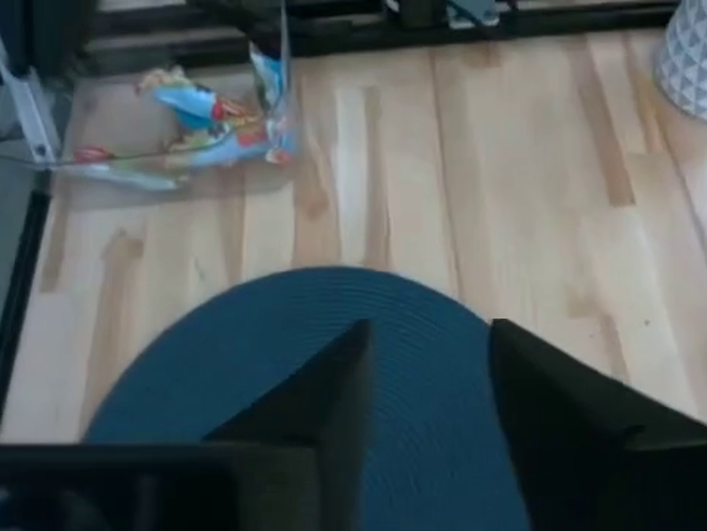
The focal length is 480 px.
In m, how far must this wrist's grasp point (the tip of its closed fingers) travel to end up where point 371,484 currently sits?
0.279

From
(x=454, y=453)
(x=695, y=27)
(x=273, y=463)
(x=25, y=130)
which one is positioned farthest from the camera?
(x=25, y=130)

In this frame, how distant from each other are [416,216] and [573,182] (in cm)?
14.7

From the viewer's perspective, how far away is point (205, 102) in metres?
0.437

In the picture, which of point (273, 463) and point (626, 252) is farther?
point (626, 252)

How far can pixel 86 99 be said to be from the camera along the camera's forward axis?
0.513 meters

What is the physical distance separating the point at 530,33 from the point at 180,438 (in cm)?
49.7

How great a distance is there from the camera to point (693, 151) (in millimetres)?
415

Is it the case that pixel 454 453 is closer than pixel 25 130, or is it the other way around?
pixel 454 453

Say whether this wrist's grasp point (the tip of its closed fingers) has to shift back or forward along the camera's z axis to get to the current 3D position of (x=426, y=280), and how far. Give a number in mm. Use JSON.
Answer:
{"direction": "forward", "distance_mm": 294}

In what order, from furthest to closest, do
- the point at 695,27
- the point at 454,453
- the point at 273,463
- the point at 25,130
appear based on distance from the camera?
the point at 25,130 → the point at 695,27 → the point at 454,453 → the point at 273,463

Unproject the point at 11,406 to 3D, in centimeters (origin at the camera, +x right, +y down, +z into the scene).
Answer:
(-27.2, 11.2, 40.7)

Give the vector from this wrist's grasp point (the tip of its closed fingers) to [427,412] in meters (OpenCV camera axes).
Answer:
(0.036, 0.093, 0.254)

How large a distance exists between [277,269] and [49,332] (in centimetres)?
19.8

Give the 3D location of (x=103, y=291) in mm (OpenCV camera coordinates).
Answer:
(-215, 22, 435)

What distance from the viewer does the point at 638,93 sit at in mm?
443

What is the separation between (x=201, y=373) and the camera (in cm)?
39.4

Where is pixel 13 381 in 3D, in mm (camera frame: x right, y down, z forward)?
(-275, 94, 415)

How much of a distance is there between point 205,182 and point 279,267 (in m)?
0.115

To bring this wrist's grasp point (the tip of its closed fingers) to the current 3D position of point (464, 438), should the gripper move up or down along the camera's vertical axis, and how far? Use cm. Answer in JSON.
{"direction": "down", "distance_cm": 11.1}

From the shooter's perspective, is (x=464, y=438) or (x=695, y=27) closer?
(x=464, y=438)

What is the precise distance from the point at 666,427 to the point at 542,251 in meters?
0.362

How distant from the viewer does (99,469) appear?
0.035m

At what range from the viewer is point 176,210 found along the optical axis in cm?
45.7

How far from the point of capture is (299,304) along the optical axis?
1.330ft

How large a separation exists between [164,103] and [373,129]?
0.631ft

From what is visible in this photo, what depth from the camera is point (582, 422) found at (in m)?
0.064
